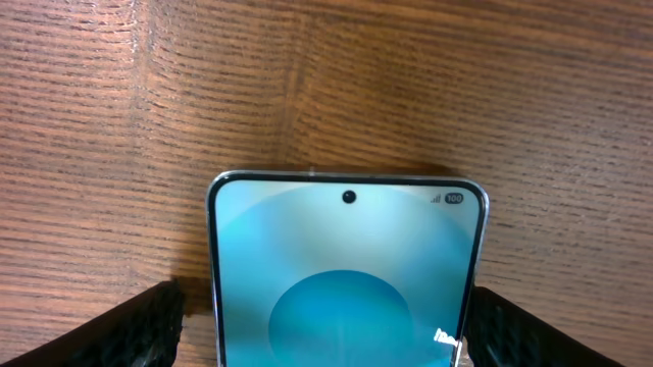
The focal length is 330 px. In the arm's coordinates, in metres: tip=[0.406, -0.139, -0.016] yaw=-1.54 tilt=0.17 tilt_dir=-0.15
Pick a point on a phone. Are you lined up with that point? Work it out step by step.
Phone: pixel (345, 249)
Going straight down, the gripper lands at: (324, 301)
Offset right in the picture ~ 0.006 m
Offset up in the picture ~ 0.020 m
Picture right, in the arm's axes = (cos(yaw), sin(yaw)) = (cos(-1.54), sin(-1.54)) = (0.031, -1.000)
Picture up, in the arm's axes = (-sin(yaw), cos(yaw)) = (1.000, 0.031)
Move = offset right * picture right + offset up * picture up = 0.006 * (0.031, -1.000) + 0.020 * (1.000, 0.031) = (0.020, -0.005) m
Goal = tip + move = (0.406, -0.139) + (0.020, -0.005) = (0.426, -0.144) m
Length of the move = sqrt(0.020**2 + (-0.005)**2) = 0.021 m
Lined up (within 0.02 m)? 0.021 >= 0.02, so no
